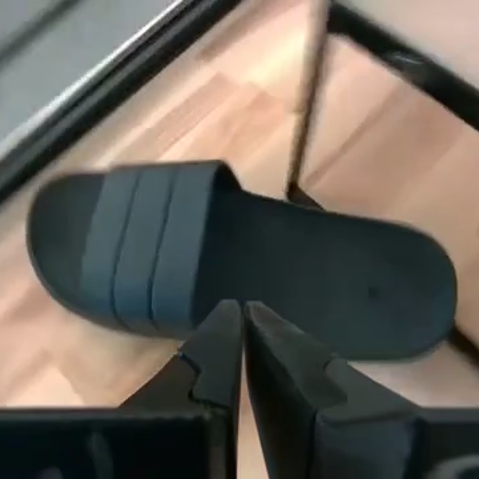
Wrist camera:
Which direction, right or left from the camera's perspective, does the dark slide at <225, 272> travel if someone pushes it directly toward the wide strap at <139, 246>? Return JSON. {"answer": "left"}
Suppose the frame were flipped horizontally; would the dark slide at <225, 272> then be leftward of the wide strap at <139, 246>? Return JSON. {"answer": "yes"}
